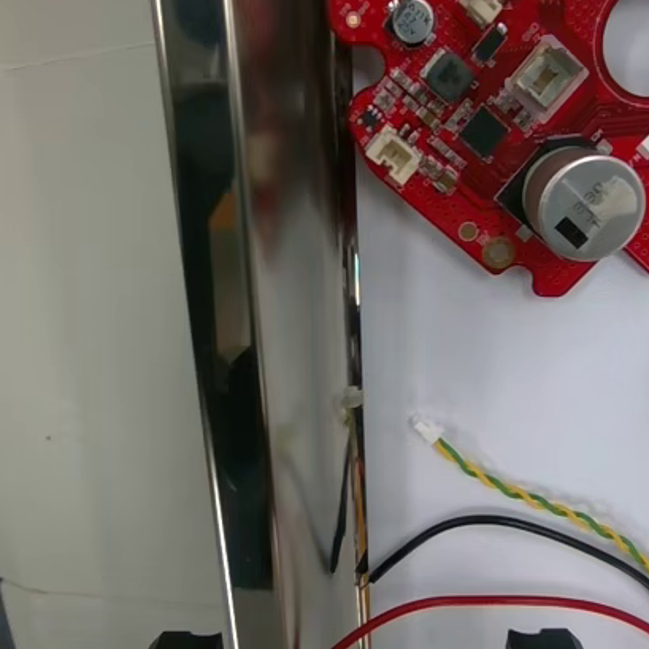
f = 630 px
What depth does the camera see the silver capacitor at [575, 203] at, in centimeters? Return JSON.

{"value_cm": 9.2}

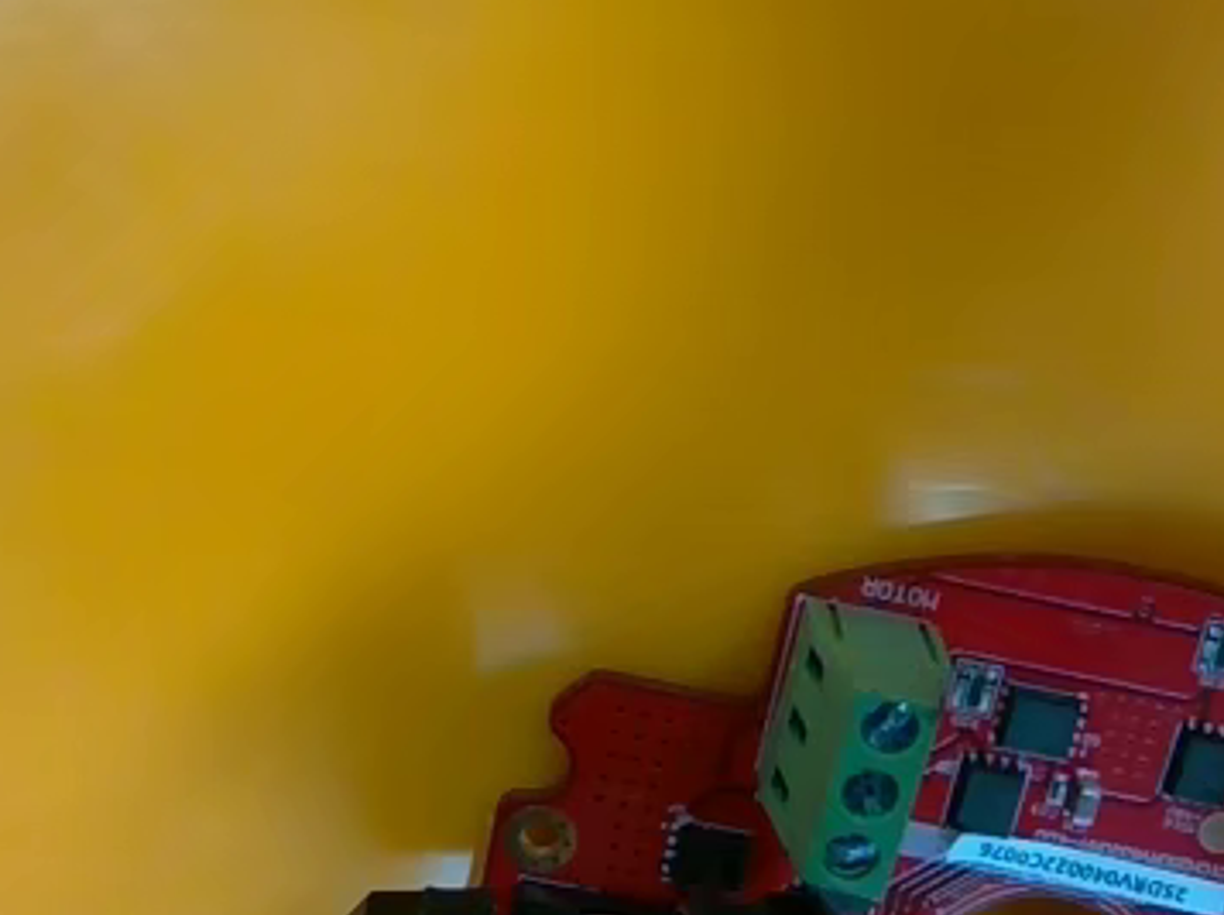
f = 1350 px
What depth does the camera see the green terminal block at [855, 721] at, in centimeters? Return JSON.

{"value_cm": 10.2}

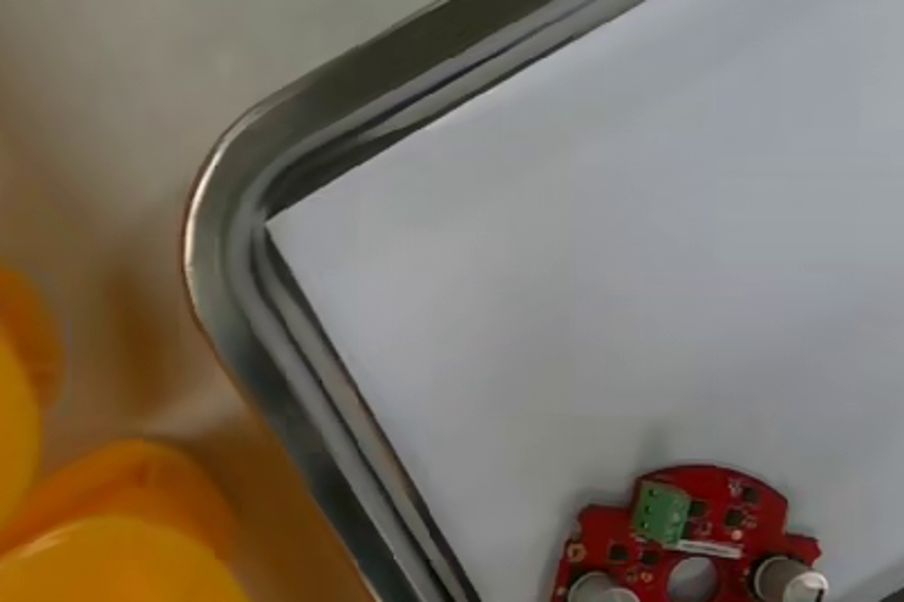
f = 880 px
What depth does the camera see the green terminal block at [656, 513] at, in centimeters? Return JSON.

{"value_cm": 25.7}

